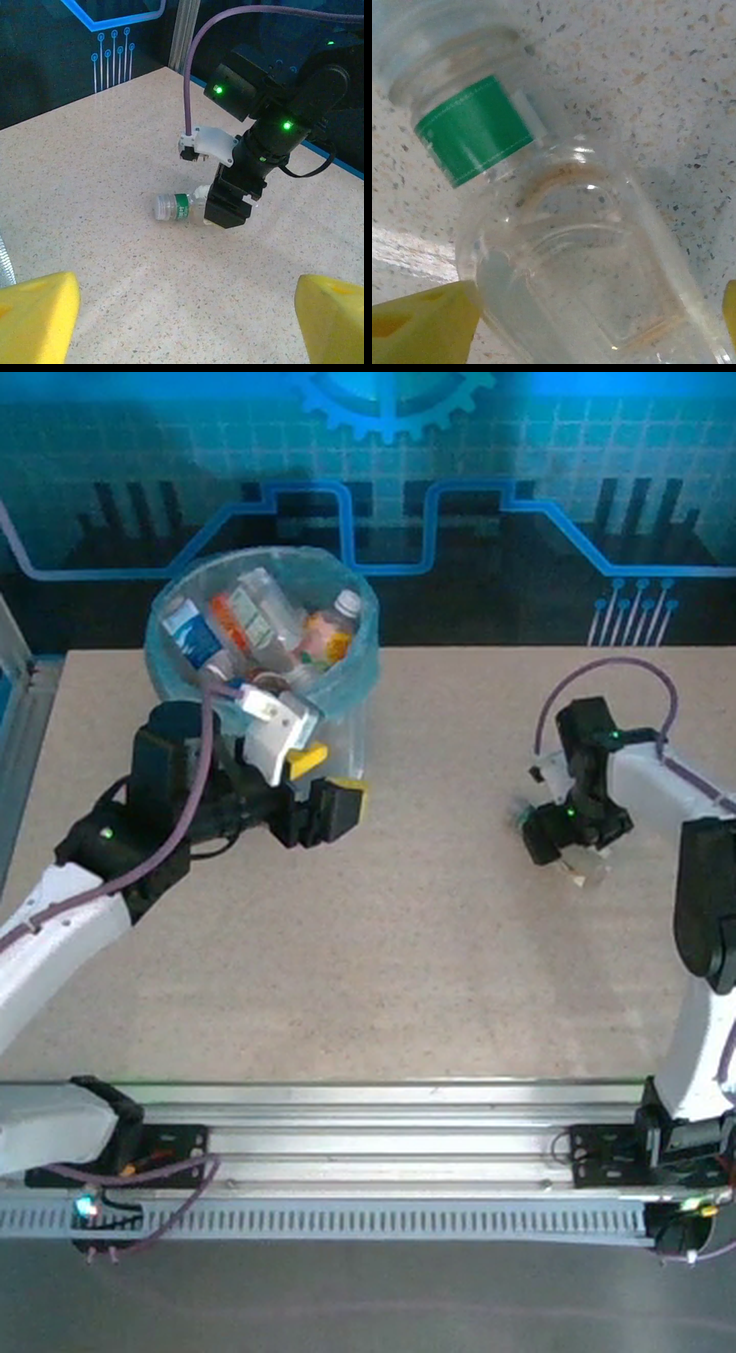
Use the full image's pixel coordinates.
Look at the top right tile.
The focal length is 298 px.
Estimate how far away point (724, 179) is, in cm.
13.0
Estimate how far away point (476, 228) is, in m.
0.123
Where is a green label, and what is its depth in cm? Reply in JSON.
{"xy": [473, 129], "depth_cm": 7.0}
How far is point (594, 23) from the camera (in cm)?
11.2
